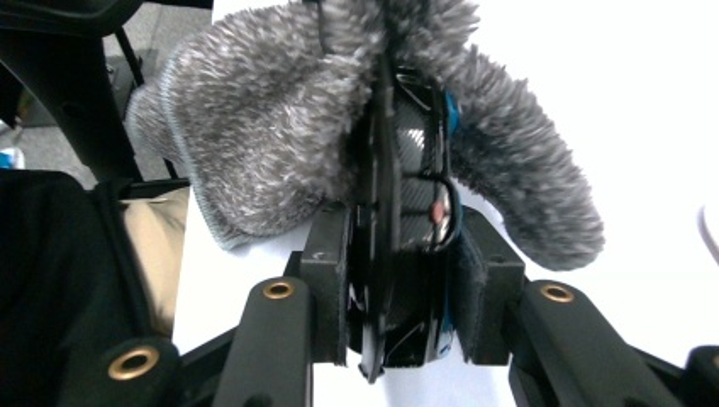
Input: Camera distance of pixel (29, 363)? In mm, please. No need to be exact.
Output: ~222 millimeters
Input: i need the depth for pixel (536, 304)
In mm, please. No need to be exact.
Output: ~64 millimeters
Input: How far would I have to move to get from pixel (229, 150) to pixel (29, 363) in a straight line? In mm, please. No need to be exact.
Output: ~204 millimeters
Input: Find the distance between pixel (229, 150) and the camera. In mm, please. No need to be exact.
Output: ~146 millimeters
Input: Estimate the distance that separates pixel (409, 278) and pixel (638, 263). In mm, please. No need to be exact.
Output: ~201 millimeters
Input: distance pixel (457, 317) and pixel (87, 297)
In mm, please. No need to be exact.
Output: ~279 millimeters
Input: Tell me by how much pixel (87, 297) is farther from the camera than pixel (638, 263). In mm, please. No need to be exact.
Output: ~45 millimeters
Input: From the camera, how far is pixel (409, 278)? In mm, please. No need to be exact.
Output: ~82 millimeters
